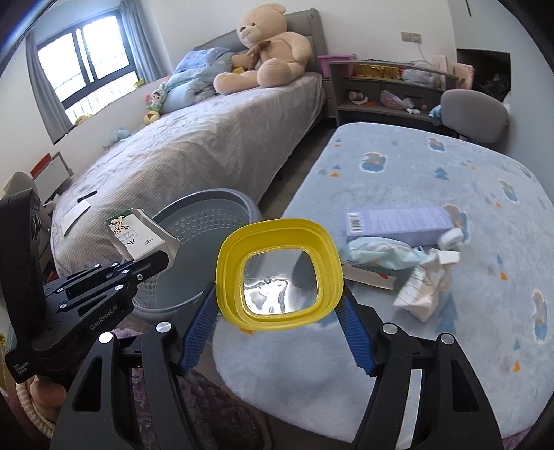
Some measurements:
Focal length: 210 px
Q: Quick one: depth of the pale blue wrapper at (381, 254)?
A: 19.1cm.
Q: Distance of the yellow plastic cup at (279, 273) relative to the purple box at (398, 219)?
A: 16.5cm.
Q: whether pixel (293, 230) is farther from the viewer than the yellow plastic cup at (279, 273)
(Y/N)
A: N.
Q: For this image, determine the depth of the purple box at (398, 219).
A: 23.5cm.
